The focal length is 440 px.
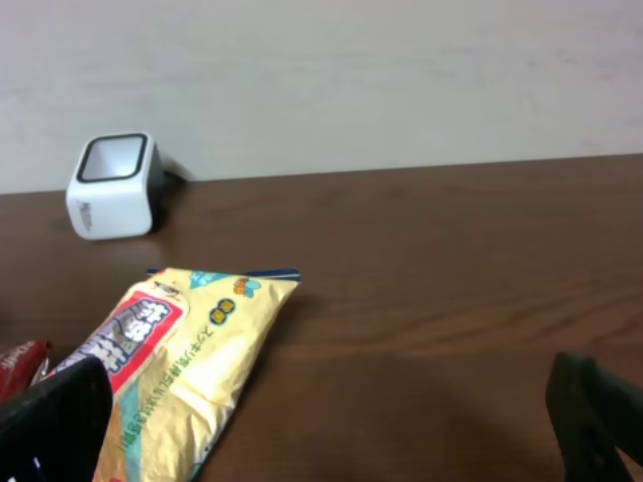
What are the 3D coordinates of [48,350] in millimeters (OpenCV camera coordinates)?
(-217, 87, 344)

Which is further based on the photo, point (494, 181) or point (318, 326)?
point (494, 181)

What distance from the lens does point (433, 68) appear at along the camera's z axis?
1.757 feet

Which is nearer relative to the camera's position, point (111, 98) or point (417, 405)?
point (417, 405)

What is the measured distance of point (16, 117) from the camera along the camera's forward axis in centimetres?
56.3

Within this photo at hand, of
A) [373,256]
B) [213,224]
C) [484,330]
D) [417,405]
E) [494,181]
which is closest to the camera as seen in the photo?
[417,405]

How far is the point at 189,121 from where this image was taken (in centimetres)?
56.8

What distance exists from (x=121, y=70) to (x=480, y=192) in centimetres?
46.6

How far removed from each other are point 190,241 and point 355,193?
0.681 feet

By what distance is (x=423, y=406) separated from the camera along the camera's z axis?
0.28 metres

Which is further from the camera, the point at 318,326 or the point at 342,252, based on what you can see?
the point at 342,252

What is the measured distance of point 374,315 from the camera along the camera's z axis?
1.154ft

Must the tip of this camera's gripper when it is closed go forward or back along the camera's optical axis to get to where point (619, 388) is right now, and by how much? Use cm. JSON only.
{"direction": "back", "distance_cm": 1.9}

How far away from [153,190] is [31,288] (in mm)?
165

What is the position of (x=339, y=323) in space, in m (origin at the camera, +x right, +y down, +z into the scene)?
(0.014, 0.065, 0.345)

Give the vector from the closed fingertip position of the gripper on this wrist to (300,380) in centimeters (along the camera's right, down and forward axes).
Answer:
(-1.4, 6.2, 20.4)

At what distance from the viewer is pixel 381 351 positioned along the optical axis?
1.039ft

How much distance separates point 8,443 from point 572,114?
65.8 cm

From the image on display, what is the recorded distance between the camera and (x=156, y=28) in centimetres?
51.0

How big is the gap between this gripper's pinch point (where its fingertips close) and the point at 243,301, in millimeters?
201

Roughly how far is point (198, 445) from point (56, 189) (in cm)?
51.8

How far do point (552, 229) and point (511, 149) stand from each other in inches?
7.36

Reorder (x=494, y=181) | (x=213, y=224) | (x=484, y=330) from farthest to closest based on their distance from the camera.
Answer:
(x=494, y=181)
(x=213, y=224)
(x=484, y=330)

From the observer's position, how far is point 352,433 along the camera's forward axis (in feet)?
0.86

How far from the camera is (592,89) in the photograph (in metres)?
0.55

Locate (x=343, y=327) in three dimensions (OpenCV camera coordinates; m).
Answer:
(0.017, 0.068, 0.342)

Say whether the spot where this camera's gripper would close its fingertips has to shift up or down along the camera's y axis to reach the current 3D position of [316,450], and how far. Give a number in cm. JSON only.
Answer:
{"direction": "down", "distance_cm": 8.8}
